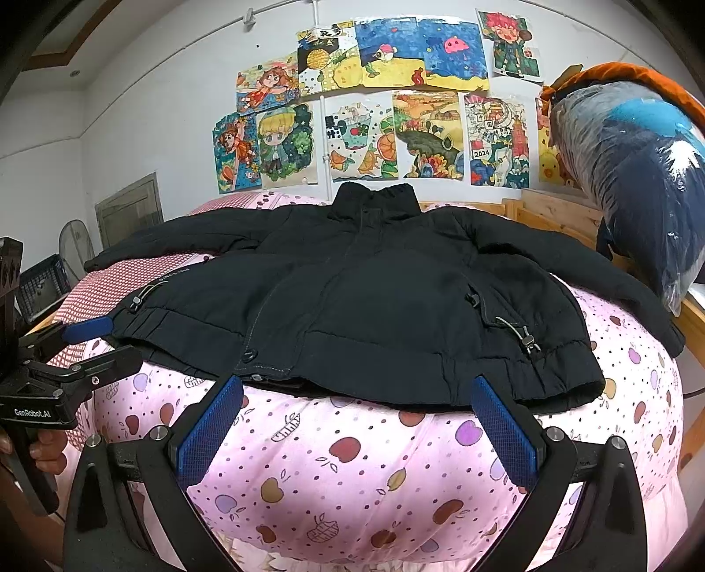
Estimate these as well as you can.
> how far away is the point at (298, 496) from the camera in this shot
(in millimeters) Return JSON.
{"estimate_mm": 142}
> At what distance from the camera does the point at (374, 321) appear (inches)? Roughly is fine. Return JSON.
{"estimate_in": 8}
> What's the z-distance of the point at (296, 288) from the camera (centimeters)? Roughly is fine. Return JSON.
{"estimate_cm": 25}
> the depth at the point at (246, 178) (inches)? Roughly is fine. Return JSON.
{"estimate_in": 43}
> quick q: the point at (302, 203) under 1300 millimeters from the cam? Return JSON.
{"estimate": true}
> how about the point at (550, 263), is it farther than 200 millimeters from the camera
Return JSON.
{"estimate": true}
